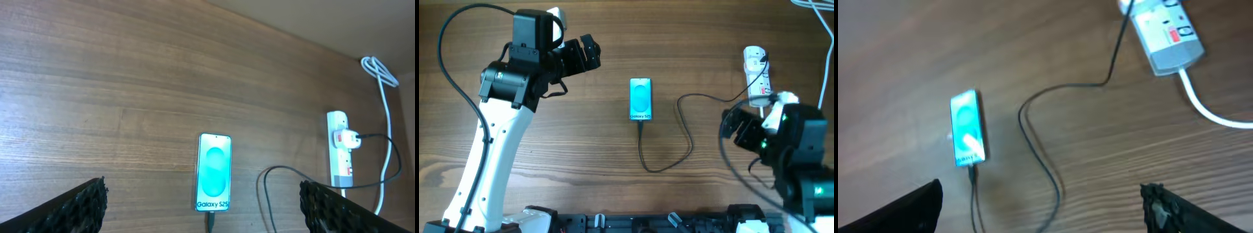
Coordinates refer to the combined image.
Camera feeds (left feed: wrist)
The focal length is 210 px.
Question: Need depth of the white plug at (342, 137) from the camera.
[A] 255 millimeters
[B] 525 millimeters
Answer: B

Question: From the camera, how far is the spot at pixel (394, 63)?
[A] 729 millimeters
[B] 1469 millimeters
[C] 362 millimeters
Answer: A

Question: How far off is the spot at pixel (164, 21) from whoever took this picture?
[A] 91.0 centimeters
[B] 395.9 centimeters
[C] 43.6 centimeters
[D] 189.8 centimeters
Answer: C

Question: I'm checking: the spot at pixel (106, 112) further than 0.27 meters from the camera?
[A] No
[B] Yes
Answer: B

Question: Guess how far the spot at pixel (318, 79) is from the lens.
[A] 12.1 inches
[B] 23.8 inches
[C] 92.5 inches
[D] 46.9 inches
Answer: B

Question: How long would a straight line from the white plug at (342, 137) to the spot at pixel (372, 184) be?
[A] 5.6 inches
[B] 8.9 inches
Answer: B

